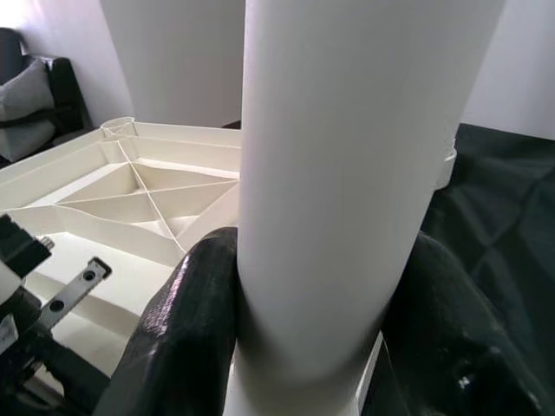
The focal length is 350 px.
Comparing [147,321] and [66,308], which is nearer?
[147,321]

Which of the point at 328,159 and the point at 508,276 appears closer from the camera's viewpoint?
the point at 328,159

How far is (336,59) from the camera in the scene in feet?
0.164

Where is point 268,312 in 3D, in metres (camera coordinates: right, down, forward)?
(-0.002, 0.020, 0.065)

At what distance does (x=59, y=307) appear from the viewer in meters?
0.165

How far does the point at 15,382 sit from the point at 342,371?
15.6 cm

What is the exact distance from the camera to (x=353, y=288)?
61 millimetres

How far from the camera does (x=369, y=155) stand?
0.053m

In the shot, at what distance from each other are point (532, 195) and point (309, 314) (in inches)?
16.41

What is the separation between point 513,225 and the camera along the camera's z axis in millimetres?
332

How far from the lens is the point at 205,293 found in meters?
0.060

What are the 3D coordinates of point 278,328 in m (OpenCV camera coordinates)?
(0.000, 0.024, 0.066)

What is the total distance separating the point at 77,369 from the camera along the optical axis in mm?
169

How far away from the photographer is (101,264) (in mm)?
188

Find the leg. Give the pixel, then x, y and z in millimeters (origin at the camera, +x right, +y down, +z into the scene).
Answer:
[348,174], at (11, -5, 54)

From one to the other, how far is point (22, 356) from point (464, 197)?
0.401m

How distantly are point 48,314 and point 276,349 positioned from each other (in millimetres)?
140

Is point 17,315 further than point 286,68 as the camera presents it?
Yes
